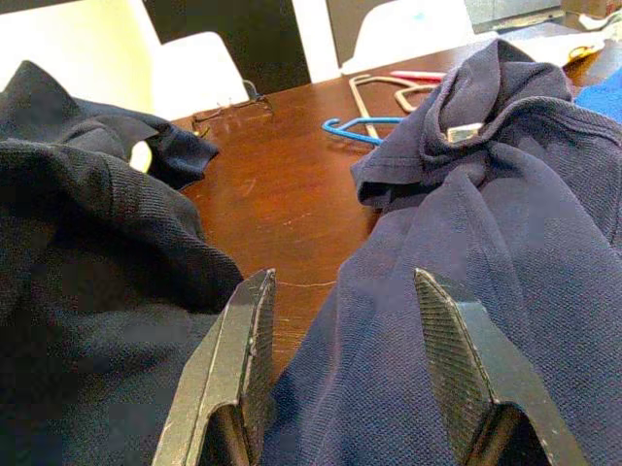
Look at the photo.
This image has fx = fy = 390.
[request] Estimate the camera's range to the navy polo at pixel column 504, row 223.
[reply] 20.4 cm, roughly.
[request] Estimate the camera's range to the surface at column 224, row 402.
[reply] 6.8 cm, roughly.
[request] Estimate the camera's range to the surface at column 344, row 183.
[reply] 38.5 cm, roughly.
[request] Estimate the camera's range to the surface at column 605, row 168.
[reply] 19.9 cm, roughly.
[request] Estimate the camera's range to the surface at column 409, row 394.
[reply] 14.8 cm, roughly.
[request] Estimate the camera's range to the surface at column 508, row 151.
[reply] 24.0 cm, roughly.
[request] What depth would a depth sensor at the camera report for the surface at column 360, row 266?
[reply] The surface at column 360, row 266 sits about 22.5 cm away.
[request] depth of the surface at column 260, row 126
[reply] It's roughly 60.5 cm from the lens.
